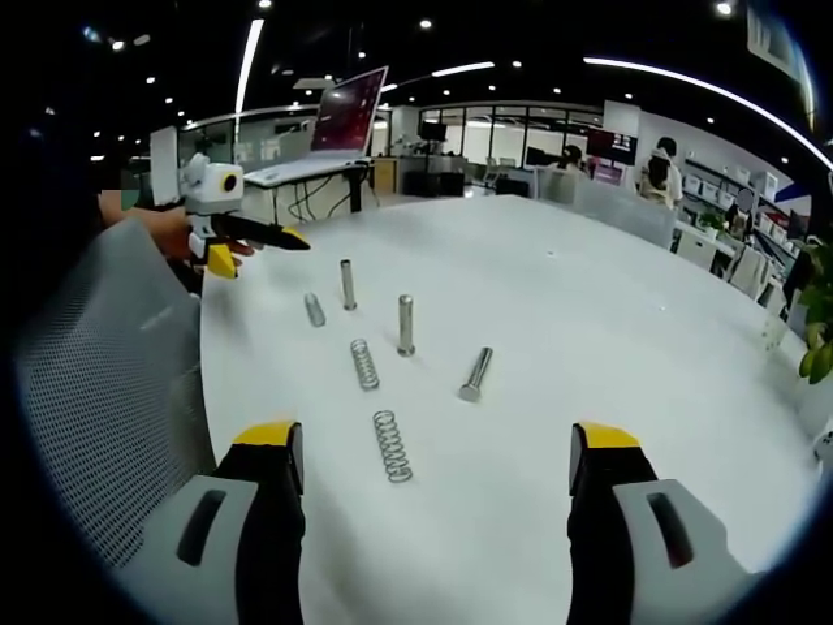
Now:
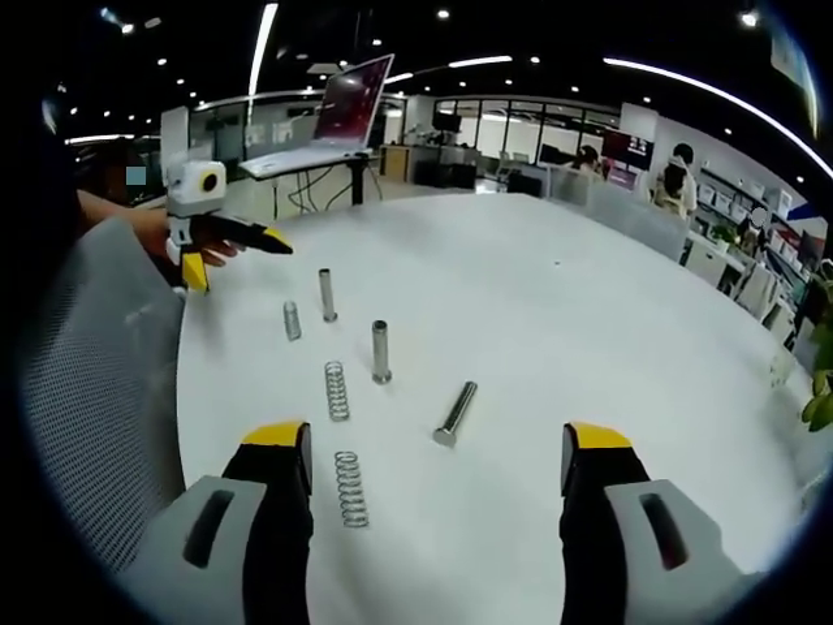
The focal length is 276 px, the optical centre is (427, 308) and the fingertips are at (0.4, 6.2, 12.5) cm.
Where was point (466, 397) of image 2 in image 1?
[484, 360]
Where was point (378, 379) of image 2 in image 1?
[402, 352]
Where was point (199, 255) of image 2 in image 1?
[226, 246]
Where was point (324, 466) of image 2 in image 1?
[361, 431]
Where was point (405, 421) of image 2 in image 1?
[432, 384]
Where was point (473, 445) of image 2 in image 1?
[495, 404]
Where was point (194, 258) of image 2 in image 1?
[221, 248]
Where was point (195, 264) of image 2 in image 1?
[223, 253]
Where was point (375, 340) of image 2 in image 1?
[401, 314]
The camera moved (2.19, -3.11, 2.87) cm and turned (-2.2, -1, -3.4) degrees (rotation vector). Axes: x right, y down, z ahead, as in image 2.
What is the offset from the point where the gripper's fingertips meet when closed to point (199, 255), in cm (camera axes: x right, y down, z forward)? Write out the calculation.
In image 1: (226, 246)
Lens distortion: too large to triangulate
Depth ~ 19.0 cm
Right of the camera ~ -21.3 cm
Down from the camera ~ -4.9 cm
Offset = (right, down, depth) - fingertips = (-21.3, -4.9, 19.0) - (0.4, 6.2, 12.5) = (-21.7, -11.1, 6.5) cm
Between the fingers? no
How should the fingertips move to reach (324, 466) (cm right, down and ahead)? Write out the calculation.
In image 1: (361, 431)
Lens distortion: too large to triangulate
Depth ~ 15.9 cm
Right of the camera ~ -7.1 cm
Down from the camera ~ 11.0 cm
Offset = (right, down, depth) - fingertips = (-7.1, 11.0, 15.9) - (0.4, 6.2, 12.5) = (-7.5, 4.8, 3.4) cm
Between the fingers? no
